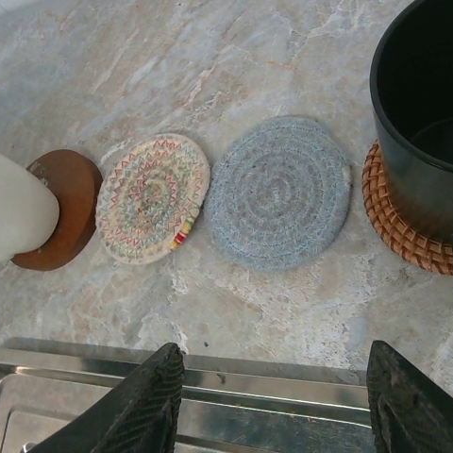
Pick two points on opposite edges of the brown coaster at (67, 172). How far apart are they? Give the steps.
Actual span: about 10.6 cm
Edge pixels: (49, 269), (69, 150)
Span in the image = sqrt((69 - 49)^2 + (269 - 150)^2) = 121 px
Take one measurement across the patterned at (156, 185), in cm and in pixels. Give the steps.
Actual span: about 10.5 cm
Edge pixels: (120, 259), (181, 136)
Span in the image = sqrt((181 - 120)^2 + (259 - 136)^2) = 137 px
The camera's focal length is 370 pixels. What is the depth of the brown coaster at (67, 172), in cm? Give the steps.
Depth = focal length * actual span / span in the image = 370 * 10.6 / 121 = 32.4 cm
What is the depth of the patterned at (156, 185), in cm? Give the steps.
Depth = focal length * actual span / span in the image = 370 * 10.5 / 137 = 28.4 cm
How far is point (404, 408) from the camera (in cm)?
7.5
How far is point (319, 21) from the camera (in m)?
0.281
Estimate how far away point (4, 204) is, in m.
0.253
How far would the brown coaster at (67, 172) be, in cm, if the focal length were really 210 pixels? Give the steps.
Depth = focal length * actual span / span in the image = 210 * 10.6 / 121 = 18.4 cm
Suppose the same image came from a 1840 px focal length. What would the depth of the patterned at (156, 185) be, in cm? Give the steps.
Depth = focal length * actual span / span in the image = 1840 * 10.5 / 137 = 141.0 cm
